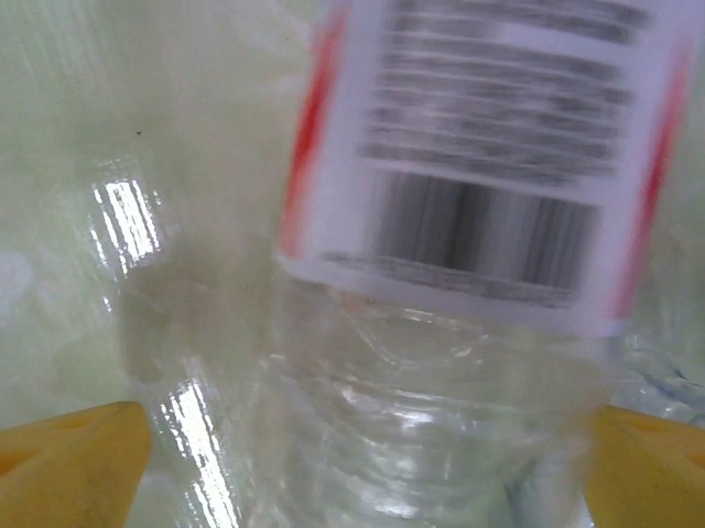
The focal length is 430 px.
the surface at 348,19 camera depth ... 105 millimetres
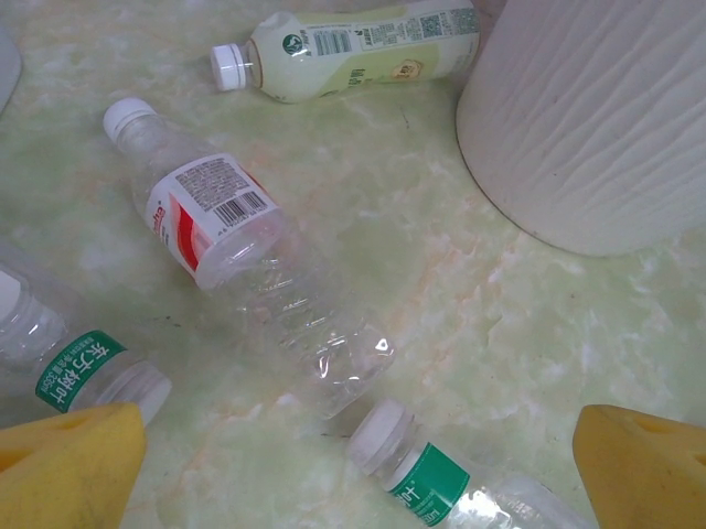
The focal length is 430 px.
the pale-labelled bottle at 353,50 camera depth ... 318 millimetres
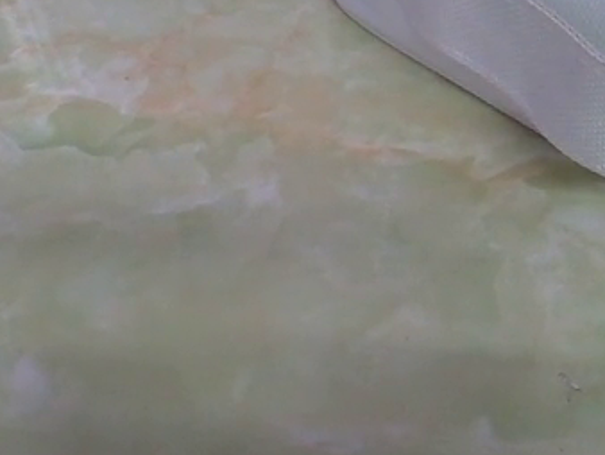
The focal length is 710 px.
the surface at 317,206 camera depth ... 214 millimetres
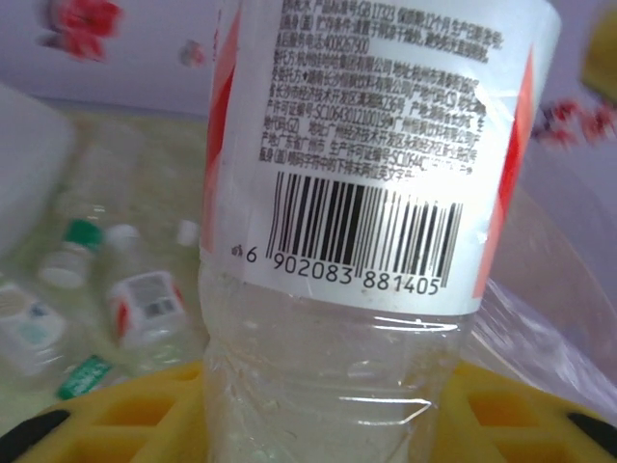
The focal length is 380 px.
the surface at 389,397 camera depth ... 61 millimetres
